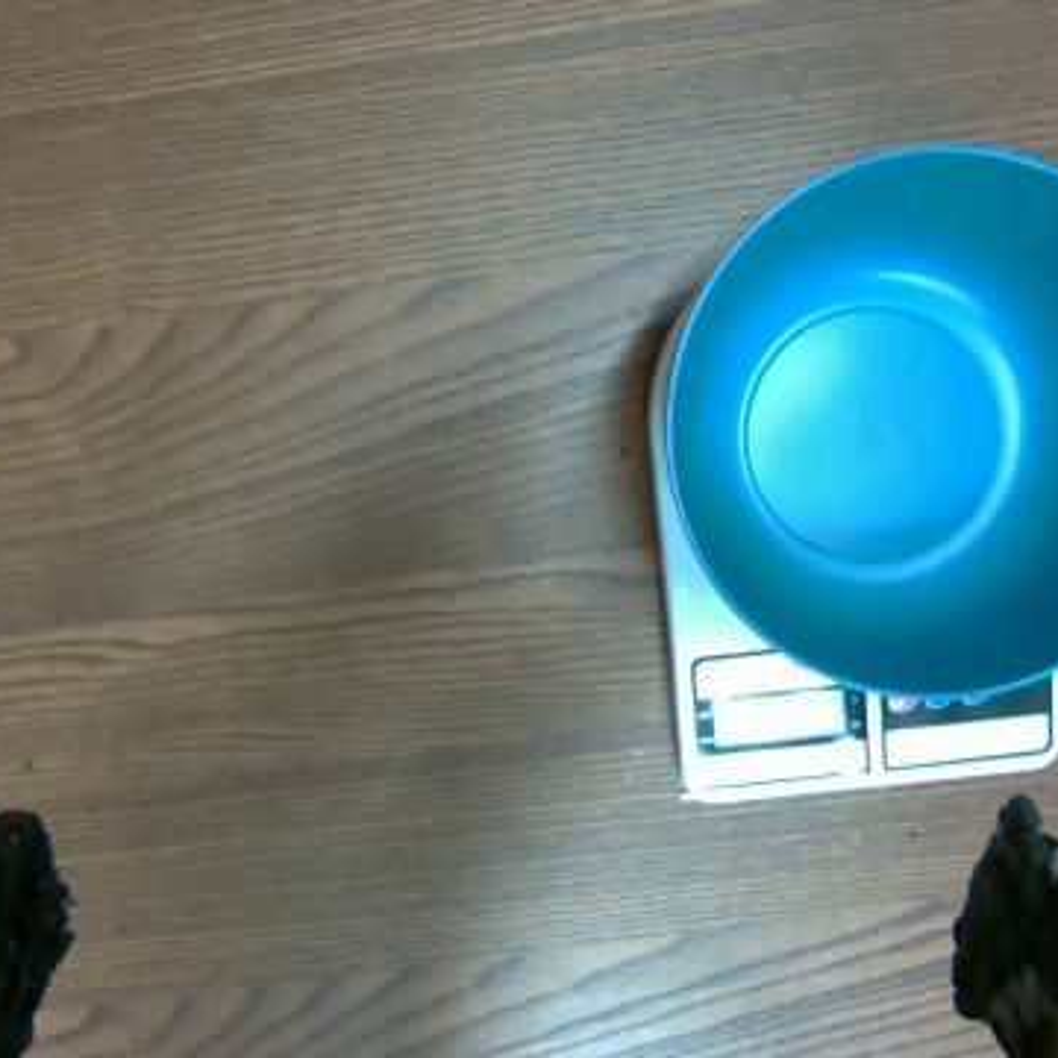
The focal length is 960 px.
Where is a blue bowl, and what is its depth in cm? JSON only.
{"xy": [947, 383], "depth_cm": 35.6}
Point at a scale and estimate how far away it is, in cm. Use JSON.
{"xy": [783, 736], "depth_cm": 38.0}
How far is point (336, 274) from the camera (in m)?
0.388
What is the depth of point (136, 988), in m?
0.404
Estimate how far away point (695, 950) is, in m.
0.401
